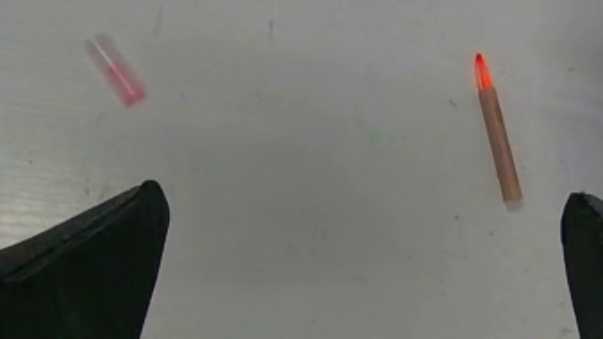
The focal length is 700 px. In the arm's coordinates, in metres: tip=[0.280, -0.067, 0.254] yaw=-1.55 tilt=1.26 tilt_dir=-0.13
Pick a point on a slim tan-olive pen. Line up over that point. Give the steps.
Slim tan-olive pen: pixel (489, 100)
Going straight down, the gripper lands at: (176, 301)
Offset right in the image ≈ 0.188 m
Offset up in the image ≈ 0.141 m
Image right, in the arm's axes = (cos(yaw), sin(yaw)) = (cos(-1.55), sin(-1.55)) = (0.021, -1.000)
Image up, in the arm's axes = (-sin(yaw), cos(yaw)) = (1.000, 0.021)
Move = offset right · image right + offset up · image up = 0.188 · (0.021, -1.000) + 0.141 · (1.000, 0.021) = (0.145, -0.185) m
Target = tip + move = (0.280, -0.067) + (0.145, -0.185) = (0.425, -0.252) m
Length of the move = √(0.145² + (-0.185)²) = 0.235 m
Lined up already (within 0.02 m)? 0.235 ≥ 0.02, so no
